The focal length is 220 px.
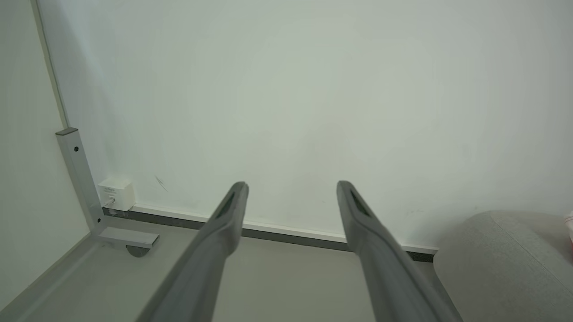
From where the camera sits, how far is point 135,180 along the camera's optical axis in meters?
0.711

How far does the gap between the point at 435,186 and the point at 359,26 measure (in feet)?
1.658

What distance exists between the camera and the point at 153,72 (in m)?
0.561

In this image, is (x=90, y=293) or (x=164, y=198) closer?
(x=90, y=293)

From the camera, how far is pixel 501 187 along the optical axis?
646 mm

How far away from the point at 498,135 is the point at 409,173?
0.251 m

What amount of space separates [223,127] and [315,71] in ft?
0.949

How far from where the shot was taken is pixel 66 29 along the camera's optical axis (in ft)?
1.718

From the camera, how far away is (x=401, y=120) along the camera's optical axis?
0.577 m

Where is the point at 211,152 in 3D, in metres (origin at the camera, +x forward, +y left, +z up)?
(0.651, 0.222, 0.055)

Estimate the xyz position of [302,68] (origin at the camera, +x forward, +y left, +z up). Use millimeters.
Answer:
(538, -39, 253)

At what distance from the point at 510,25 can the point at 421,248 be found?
685 mm

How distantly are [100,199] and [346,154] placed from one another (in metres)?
0.805

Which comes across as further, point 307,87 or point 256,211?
point 256,211

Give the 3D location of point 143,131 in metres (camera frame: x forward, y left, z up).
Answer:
(0.635, 0.423, 0.115)

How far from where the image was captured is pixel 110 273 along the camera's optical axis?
591 mm

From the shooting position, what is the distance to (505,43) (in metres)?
0.482

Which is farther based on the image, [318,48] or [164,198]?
[164,198]

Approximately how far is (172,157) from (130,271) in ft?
1.140

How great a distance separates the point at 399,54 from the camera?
0.511 m

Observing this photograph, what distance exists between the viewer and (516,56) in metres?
0.491
